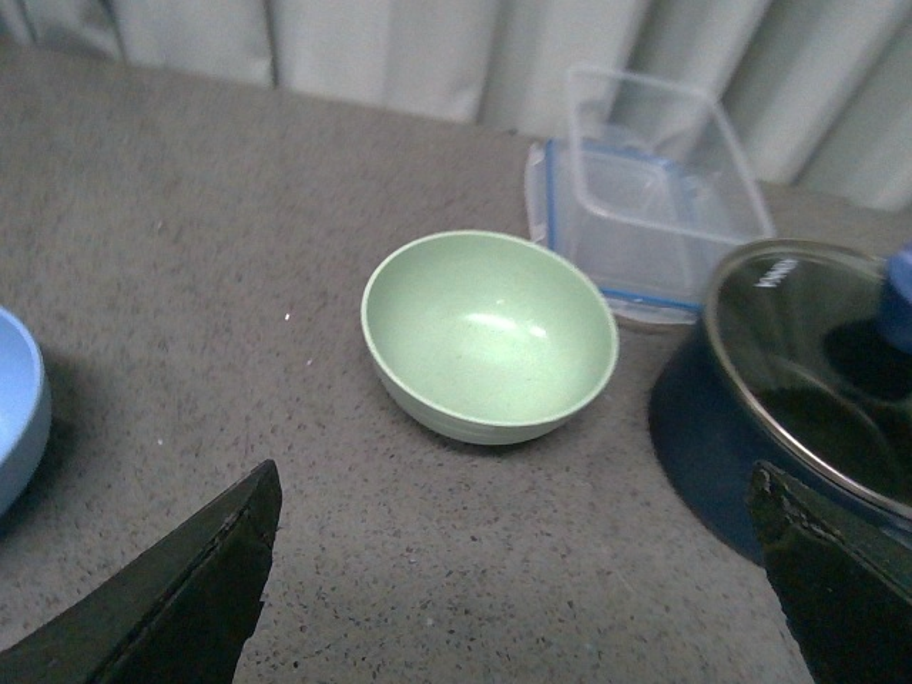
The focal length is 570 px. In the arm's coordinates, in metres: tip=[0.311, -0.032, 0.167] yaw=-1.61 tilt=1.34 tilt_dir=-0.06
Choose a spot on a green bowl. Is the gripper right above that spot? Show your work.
Green bowl: pixel (492, 338)
Going straight down, the gripper lands: below the image
Gap right in the image ≈ 0.030 m
Gap up in the image ≈ 0.209 m
Image right, in the arm's axes = (cos(yaw), sin(yaw)) = (cos(-1.61), sin(-1.61)) = (-0.039, -0.999)
Image up, in the arm's axes = (-sin(yaw), cos(yaw)) = (0.999, -0.039)
Move = gap right · image right + gap up · image up = 0.030 · (-0.039, -0.999) + 0.209 · (0.999, -0.039) = (0.208, -0.038) m
Target = tip + move = (0.311, -0.032) + (0.208, -0.038) = (0.519, -0.070) m
Length of the move = √(0.208² + (-0.038)²) = 0.211 m
Lined up (within 0.02 m)? 0.211 ≥ 0.02, so no
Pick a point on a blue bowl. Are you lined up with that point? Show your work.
Blue bowl: pixel (17, 466)
Going straight down, the gripper lands: below the image
Gap right in the image ≈ -0.172 m
Gap up in the image ≈ 0.071 m
Image right, in the arm's axes = (cos(yaw), sin(yaw)) = (cos(-1.61), sin(-1.61)) = (-0.039, -0.999)
Image up, in the arm's axes = (-sin(yaw), cos(yaw)) = (0.999, -0.039)
Move = gap right · image right + gap up · image up = -0.172 · (-0.039, -0.999) + 0.071 · (0.999, -0.039) = (0.078, 0.169) m
Target = tip + move = (0.311, -0.032) + (0.078, 0.169) = (0.389, 0.137) m
Length of the move = √(0.078² + 0.169²) = 0.186 m
Lined up (within 0.02 m)? 0.186 ≥ 0.02, so no
